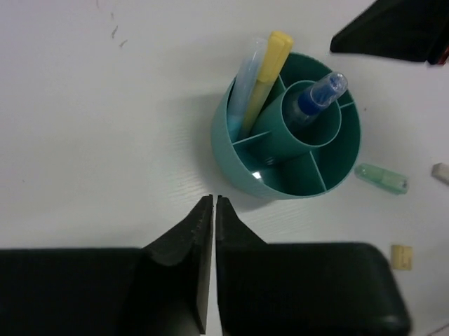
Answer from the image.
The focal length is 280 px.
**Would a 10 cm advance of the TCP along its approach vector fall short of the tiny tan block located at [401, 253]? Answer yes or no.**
no

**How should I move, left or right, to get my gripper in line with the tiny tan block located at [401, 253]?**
right

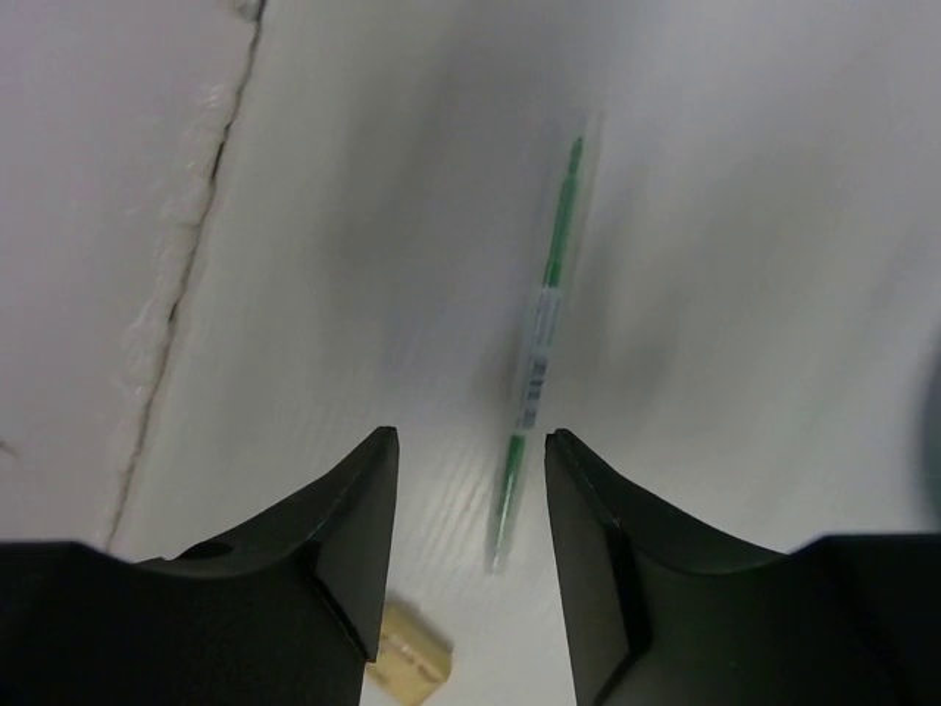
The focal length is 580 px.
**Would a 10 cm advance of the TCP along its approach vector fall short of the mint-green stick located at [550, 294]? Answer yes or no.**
no

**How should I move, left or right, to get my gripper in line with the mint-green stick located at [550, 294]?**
right

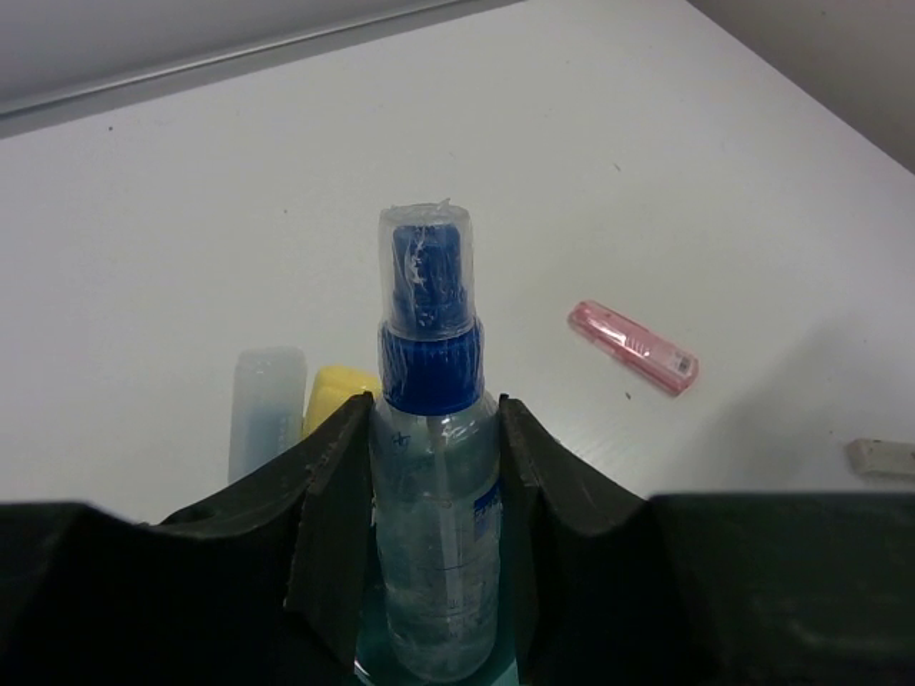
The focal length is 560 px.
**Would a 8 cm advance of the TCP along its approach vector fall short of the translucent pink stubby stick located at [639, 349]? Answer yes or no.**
yes

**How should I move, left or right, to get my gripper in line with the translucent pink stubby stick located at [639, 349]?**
right

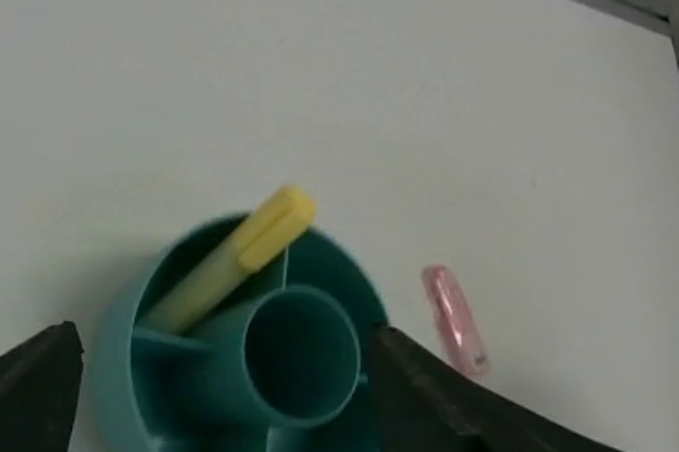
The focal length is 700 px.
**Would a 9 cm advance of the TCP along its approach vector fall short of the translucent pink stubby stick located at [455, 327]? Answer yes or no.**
yes

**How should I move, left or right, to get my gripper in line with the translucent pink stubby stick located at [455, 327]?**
right

